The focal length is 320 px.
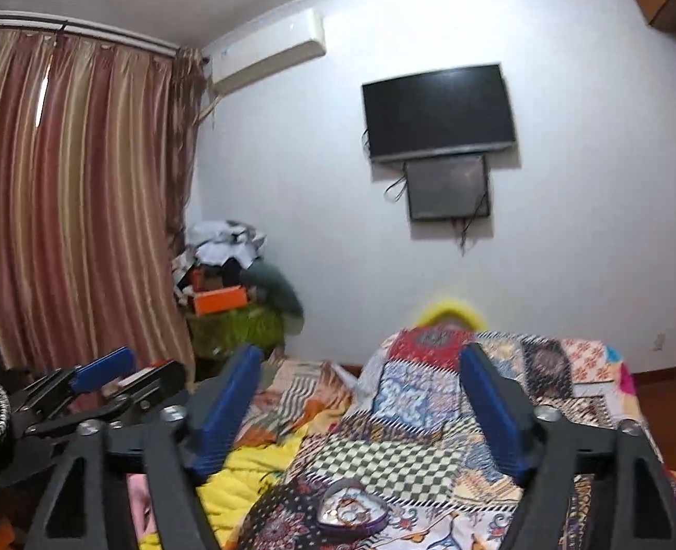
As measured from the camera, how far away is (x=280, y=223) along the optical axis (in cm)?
190.1

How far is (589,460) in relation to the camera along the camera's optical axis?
0.06m

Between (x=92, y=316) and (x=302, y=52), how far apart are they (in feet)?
6.25

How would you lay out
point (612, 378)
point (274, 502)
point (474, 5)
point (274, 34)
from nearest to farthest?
point (274, 502) < point (612, 378) < point (474, 5) < point (274, 34)

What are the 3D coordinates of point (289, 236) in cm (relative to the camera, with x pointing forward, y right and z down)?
(188.6, -28.7, -23.0)

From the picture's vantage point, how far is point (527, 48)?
1108 millimetres

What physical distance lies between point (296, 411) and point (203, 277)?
3.211 ft

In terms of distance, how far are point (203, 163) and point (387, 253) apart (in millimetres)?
1520

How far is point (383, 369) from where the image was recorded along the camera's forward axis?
822 mm

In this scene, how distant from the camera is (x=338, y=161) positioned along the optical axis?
66.01 inches

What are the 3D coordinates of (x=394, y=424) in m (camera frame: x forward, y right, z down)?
(0.654, 0.122, 0.334)

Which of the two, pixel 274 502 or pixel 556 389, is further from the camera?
pixel 556 389

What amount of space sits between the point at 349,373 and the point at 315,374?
13.3 centimetres

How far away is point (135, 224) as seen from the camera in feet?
5.33

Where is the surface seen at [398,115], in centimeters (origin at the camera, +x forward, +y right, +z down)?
(142.4, 29.1, -78.4)

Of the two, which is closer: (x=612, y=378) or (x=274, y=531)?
(x=274, y=531)

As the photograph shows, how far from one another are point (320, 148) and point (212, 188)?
2.928ft

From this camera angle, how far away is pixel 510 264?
1.39 metres

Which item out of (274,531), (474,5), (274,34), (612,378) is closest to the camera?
(274,531)

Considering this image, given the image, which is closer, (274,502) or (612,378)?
(274,502)

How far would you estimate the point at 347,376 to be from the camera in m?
1.14

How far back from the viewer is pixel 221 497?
0.47 meters

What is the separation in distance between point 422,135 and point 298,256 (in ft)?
3.19
